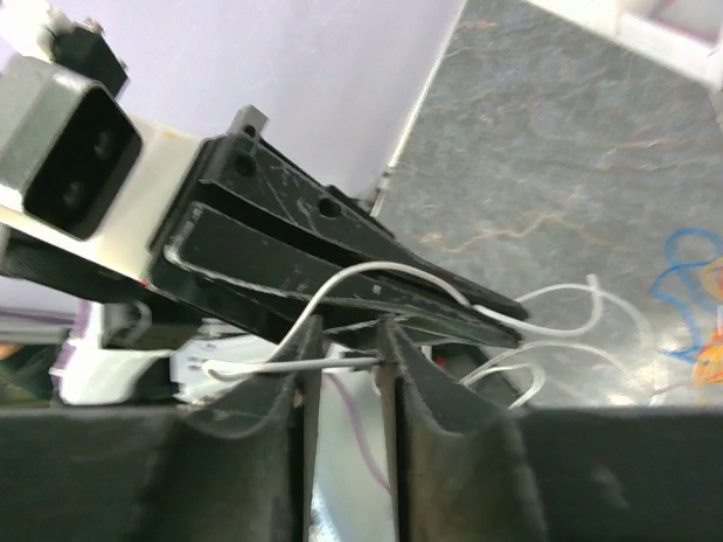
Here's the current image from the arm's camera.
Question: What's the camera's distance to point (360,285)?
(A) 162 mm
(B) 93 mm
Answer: (A)

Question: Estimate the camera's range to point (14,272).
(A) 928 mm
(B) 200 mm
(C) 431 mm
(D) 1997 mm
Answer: (B)

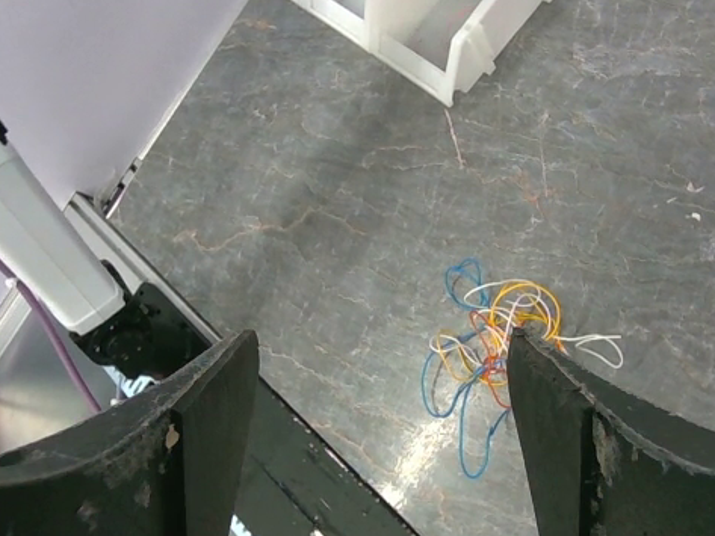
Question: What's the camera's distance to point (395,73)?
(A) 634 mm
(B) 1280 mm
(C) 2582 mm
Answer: (A)

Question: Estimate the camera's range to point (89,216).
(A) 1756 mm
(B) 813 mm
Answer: (B)

